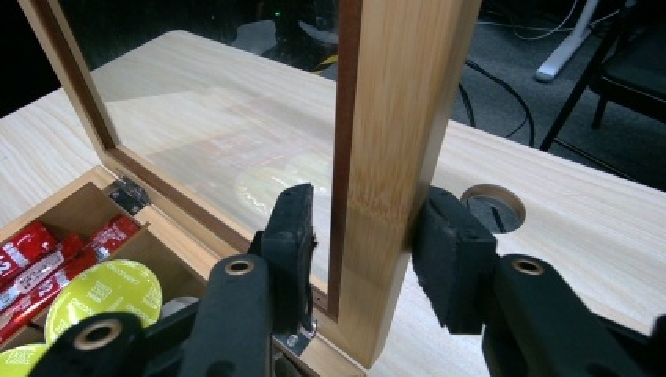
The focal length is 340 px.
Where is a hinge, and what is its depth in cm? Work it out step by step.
Pixel: (128, 193)
Endpoints: (121, 206), (137, 185)
Size in pixels = sqrt((137 - 121)**2 + (206 - 185)**2) = 26 px
True size ~ 1.7 cm
Depth = focal length * true size / size in pixels = 340 * 1.7 / 26 = 22.2 cm
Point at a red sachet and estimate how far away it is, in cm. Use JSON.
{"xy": [33, 242], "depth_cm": 20.3}
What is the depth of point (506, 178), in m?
0.296
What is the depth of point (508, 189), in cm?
28.8
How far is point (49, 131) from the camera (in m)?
0.404
